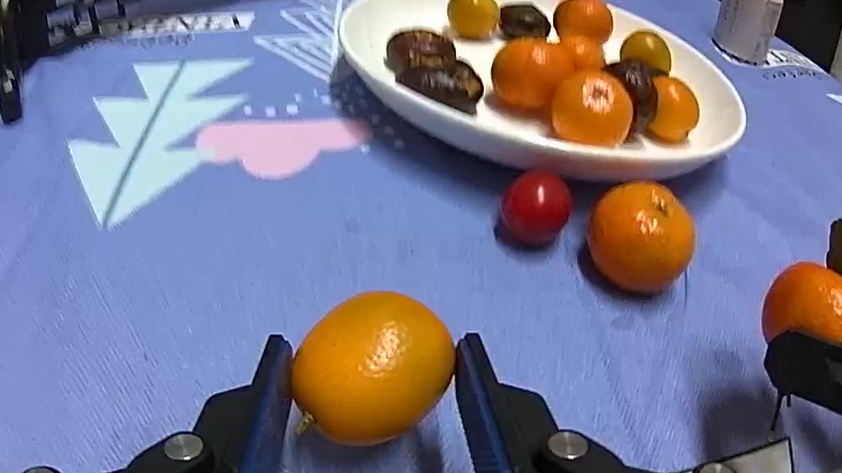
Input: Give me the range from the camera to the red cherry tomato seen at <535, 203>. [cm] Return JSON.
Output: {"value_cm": 19.3}
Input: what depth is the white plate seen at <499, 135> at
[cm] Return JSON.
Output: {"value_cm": 20.2}
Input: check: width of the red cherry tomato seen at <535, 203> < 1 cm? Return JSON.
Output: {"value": false}
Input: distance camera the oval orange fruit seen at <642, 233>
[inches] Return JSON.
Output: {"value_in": 6.8}
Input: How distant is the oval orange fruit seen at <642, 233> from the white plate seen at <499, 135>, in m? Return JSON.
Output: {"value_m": 0.070}
